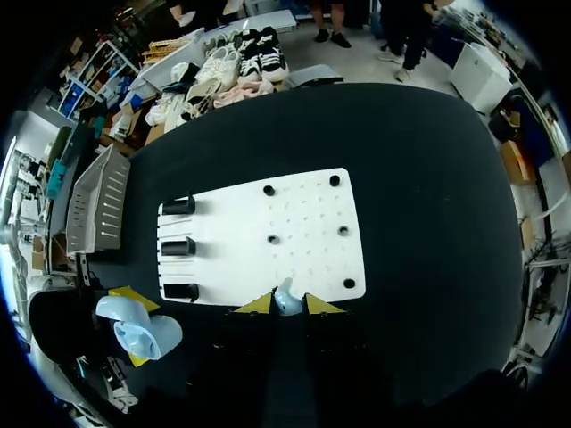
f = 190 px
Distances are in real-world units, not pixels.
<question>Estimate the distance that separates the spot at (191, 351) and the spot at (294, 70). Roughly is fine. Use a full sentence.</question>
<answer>The actual distance between the spot at (191, 351) and the spot at (294, 70) is close to 186 cm.</answer>
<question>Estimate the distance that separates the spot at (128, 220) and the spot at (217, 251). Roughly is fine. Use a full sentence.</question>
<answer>The actual distance between the spot at (128, 220) and the spot at (217, 251) is close to 26 cm.</answer>
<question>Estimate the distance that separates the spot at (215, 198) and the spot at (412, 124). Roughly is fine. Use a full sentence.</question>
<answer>The actual distance between the spot at (215, 198) and the spot at (412, 124) is close to 33 cm.</answer>
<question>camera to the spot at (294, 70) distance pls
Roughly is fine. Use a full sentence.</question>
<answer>The range from the camera to the spot at (294, 70) is 124 cm.</answer>
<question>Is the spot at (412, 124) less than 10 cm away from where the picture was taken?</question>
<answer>no</answer>
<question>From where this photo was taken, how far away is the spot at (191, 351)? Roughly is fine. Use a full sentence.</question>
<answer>Measured from the camera, the spot at (191, 351) is 22 cm away.</answer>
